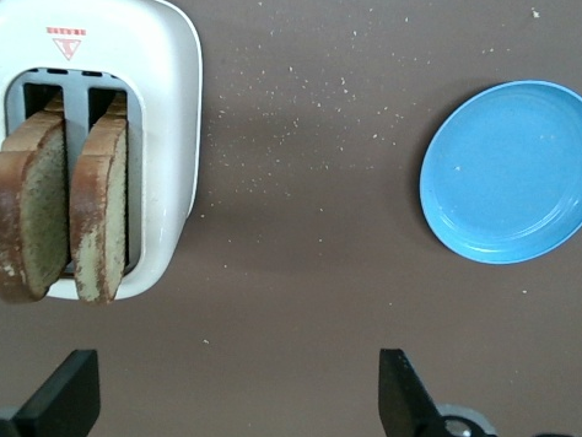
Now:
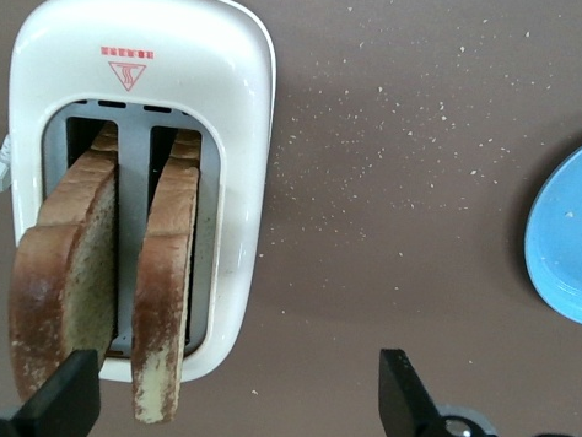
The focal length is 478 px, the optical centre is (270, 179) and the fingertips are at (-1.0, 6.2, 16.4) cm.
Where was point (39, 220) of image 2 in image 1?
[2, 149]
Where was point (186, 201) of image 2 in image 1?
[112, 136]
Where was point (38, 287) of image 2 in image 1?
[2, 191]
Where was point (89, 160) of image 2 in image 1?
[41, 115]
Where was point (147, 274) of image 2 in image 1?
[79, 177]
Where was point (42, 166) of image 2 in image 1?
[5, 121]
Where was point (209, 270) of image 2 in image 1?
[139, 200]
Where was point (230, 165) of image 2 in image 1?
[149, 114]
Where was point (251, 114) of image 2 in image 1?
[163, 76]
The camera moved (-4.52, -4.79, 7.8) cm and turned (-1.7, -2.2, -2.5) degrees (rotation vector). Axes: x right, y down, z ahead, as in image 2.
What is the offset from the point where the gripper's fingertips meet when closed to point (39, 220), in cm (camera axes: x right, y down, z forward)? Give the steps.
Match in image 1: (2, 149)
Lens distortion: small
Without the rotation = (2, 149) rotated by (1.7, 2.2, 2.5) degrees = (27, 124)
Shift in y = 124 − 220 = -96 px
Pixels from centre = 124 − 179 = -55 px
Depth = (focal length × move down − pixels from centre × move ahead) / shift = (478 × (-4.79) − (-55) × 7.8) / (-96) = (-2289.62 − (-429)) / (-96) = -1860.62 / (-96) = 19.4 cm
Right of the camera = (x − centre x) × depth / focal length = (39 − 270) × 19.4 / 478 = -9.4 cm
Down from the camera = (y − centre y) × depth / focal length = (220 − 179) × 19.4 / 478 = 1.7 cm
Offset = (right, down, depth) − fingertips = (-9.4, 1.7, 19.4) − (-1.0, 6.2, 16.4) = (-8.4, -4.5, 3.0) cm
Is that point where the fingertips would close? no
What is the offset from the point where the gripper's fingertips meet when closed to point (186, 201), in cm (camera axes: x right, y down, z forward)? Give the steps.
Match in image 1: (112, 136)
Lens distortion: small
Without the rotation = (112, 136) rotated by (1.7, 2.2, 2.5) degrees = (134, 116)
Shift in y = 116 − 201 = -85 px
Pixels from centre = 116 − 179 = -63 px
Depth = (focal length × move down − pixels from centre × move ahead) / shift = (478 × (-4.79) − (-63) × 7.8) / (-85) = (-2289.62 − (-491.4)) / (-85) = -1798.22 / (-85) = 21.2 cm
Right of the camera = (x − centre x) × depth / focal length = (186 − 270) × 21.2 / 478 = -3.7 cm
Down from the camera = (y − centre y) × depth / focal length = (201 − 179) × 21.2 / 478 = 1.0 cm
Offset = (right, down, depth) − fingertips = (-3.7, 1.0, 21.2) − (-1.0, 6.2, 16.4) = (-2.7, -5.2, 4.8) cm
Is that point where the fingertips would close? no
